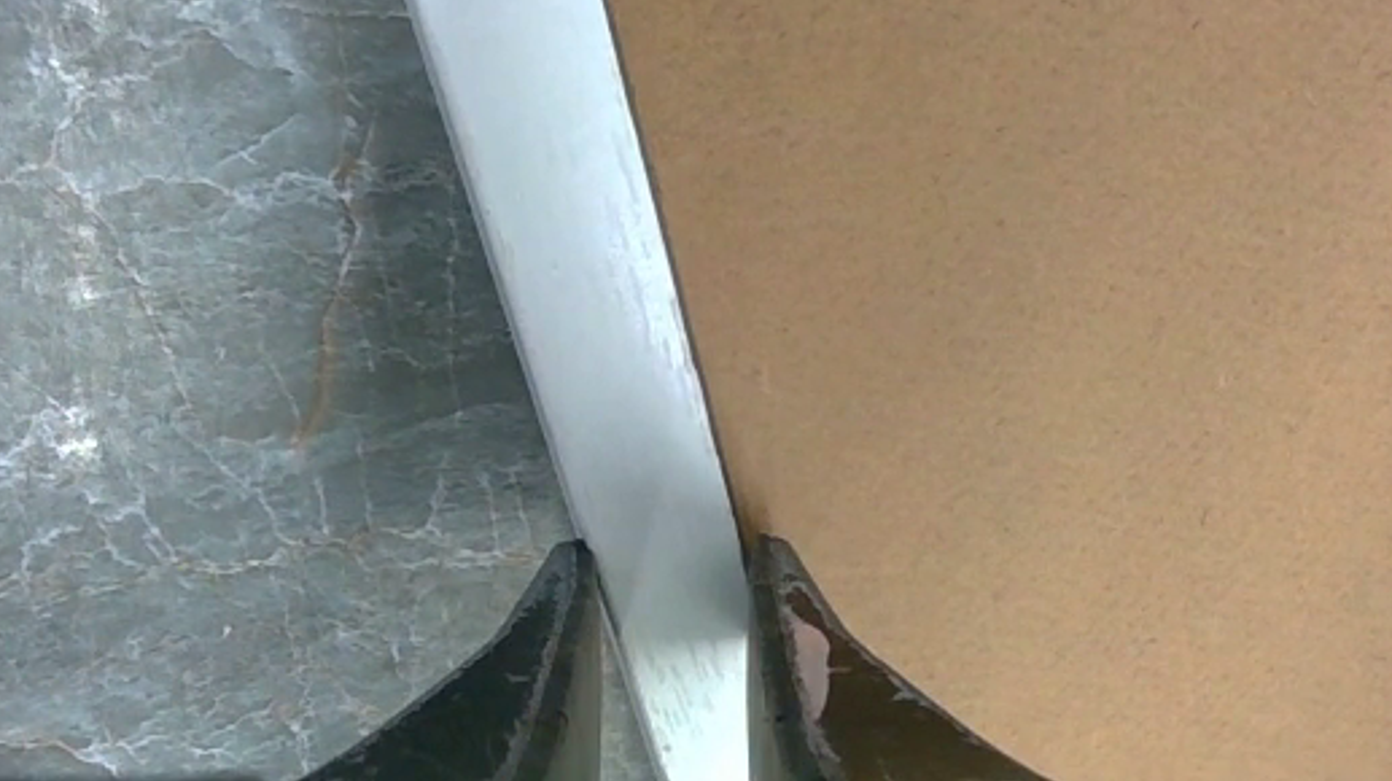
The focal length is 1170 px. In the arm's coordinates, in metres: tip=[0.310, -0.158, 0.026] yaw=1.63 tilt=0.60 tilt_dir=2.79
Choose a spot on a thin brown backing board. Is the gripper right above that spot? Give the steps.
Thin brown backing board: at (1223, 109)
Going straight down, the gripper lands at: (664, 548)
Error right in the picture ≈ 0.072 m
Error up in the picture ≈ 0.055 m
Picture right, in the arm's axes = (cos(yaw), sin(yaw)) = (cos(1.63), sin(1.63)) = (-0.059, 0.998)
Picture up, in the arm's axes = (-sin(yaw), cos(yaw)) = (-0.998, -0.059)
Move = error right · picture right + error up · picture up = 0.072 · (-0.059, 0.998) + 0.055 · (-0.998, -0.059) = (-0.059, 0.069) m
Goal = tip + move = (0.310, -0.158) + (-0.059, 0.069) = (0.251, -0.089) m
Length of the move = √((-0.059)² + 0.069²) = 0.091 m
Lined up (within 0.02 m)? 0.091 ≥ 0.02, so no
